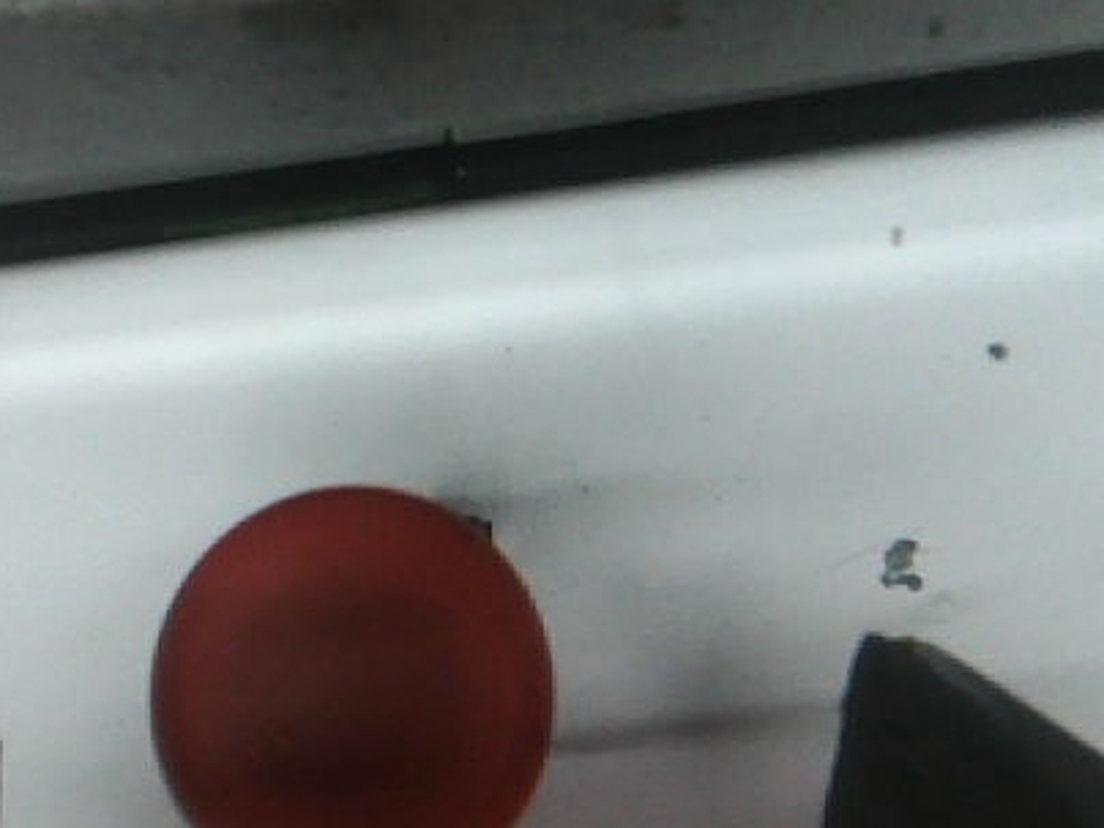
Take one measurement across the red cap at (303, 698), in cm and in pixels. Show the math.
Actual span: about 3.9 cm
Edges: (151, 698), (553, 698)
Apparent span = 553 - 151 = 402 px
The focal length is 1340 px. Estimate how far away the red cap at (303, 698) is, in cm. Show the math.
Depth = focal length * actual span / apparent span = 1340 * 3.9 / 402 = 13.0 cm
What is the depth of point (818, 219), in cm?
21.0
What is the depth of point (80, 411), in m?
0.209
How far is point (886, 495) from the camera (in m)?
0.201
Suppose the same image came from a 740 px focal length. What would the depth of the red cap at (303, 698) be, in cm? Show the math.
Depth = focal length * actual span / apparent span = 740 * 3.9 / 402 = 7.2 cm
